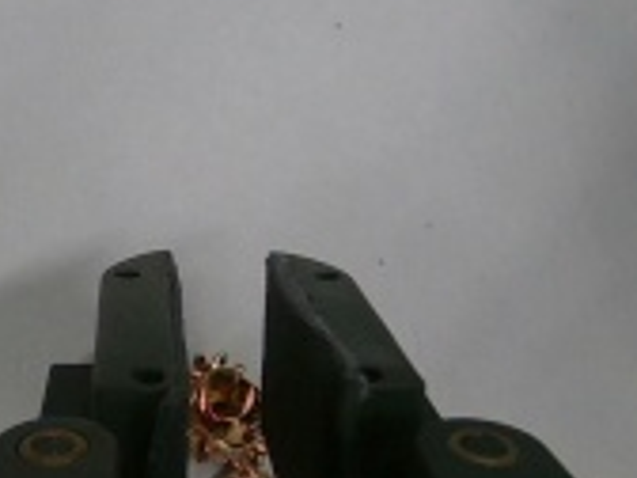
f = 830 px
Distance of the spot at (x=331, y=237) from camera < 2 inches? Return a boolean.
false
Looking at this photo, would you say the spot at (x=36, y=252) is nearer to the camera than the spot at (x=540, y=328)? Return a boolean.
true
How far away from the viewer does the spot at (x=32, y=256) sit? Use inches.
4.1 inches from the camera.
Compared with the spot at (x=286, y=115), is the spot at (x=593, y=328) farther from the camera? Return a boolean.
true
